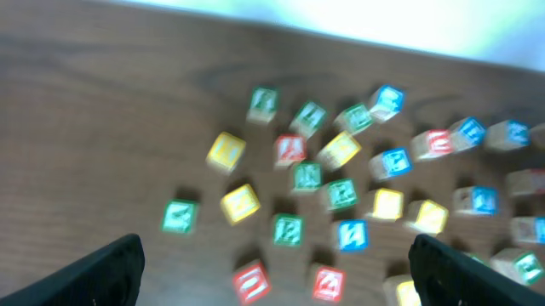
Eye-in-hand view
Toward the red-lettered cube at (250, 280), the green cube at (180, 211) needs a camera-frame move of 7.3 cm right, 6.8 cm down and 0.7 cm back.
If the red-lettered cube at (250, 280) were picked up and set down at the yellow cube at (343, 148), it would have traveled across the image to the right.
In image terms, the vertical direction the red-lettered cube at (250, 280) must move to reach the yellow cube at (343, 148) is up.
